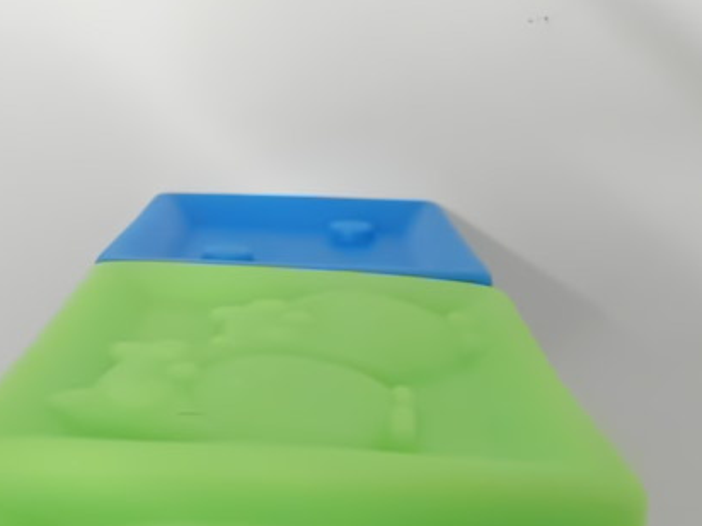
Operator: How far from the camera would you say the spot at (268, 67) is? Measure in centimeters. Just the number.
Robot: 16
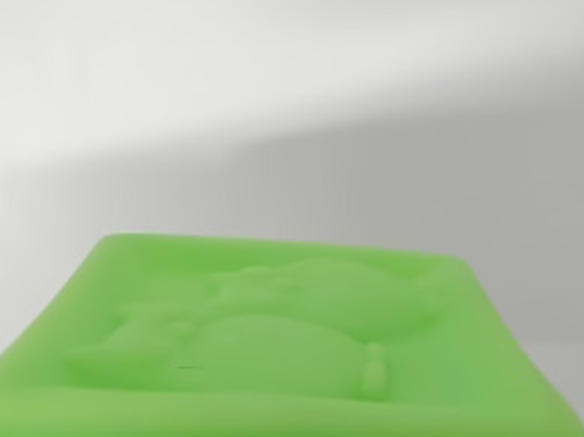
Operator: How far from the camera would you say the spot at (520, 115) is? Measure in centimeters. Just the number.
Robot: 17
